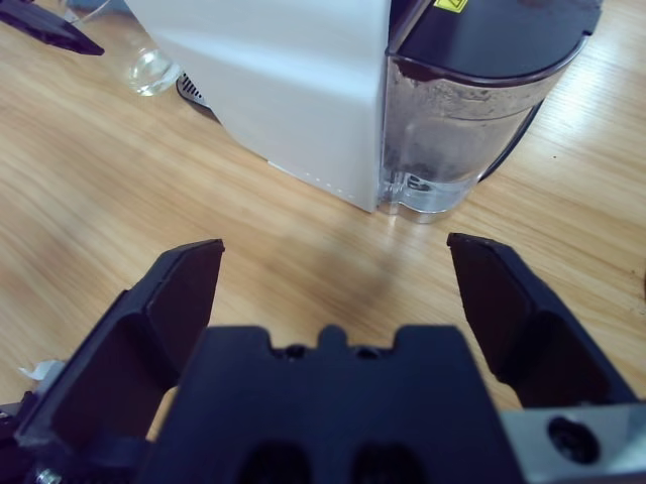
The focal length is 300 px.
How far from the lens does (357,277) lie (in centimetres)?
27.6

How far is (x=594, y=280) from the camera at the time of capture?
0.249 m

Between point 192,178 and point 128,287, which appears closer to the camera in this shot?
point 128,287

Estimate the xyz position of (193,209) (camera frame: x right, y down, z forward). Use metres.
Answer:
(-0.146, -0.050, 0.317)

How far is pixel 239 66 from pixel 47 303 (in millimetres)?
321

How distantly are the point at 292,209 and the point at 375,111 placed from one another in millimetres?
162

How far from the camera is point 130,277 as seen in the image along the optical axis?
0.306 m

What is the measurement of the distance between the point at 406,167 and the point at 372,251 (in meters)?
0.098

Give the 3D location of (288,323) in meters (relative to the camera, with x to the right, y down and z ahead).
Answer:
(-0.040, 0.061, 0.273)

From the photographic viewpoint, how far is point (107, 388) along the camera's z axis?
6.9cm

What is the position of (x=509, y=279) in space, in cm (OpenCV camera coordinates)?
(5.2, 0.7, 8.8)

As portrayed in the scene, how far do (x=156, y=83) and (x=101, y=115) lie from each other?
0.081 m

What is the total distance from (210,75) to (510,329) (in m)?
0.243

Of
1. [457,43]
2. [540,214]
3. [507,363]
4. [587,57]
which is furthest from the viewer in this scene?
[587,57]

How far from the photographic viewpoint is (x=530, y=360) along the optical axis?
0.274 feet

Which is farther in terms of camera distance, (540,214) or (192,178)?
(192,178)

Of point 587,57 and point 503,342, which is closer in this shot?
point 503,342

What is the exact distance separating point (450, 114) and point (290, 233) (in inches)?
7.42

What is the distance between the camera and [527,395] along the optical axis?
8.5cm

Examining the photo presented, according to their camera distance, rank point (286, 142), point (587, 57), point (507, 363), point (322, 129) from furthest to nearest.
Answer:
point (587, 57)
point (286, 142)
point (322, 129)
point (507, 363)

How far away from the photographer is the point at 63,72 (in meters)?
0.402

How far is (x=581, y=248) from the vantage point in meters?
0.257

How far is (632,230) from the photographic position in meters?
0.255
